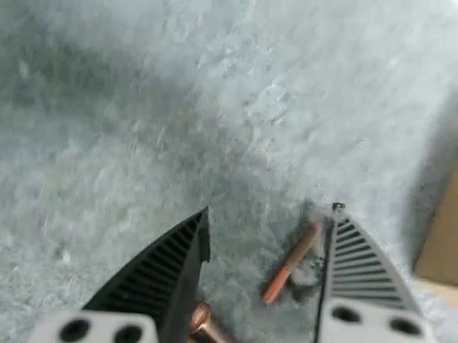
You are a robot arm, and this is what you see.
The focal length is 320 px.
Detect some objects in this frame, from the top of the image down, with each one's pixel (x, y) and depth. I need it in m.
copper pipe fitting: [298, 254], 0.225 m
brown cardboard box: [436, 266], 0.249 m
copper pipe fitting: [201, 319], 0.197 m

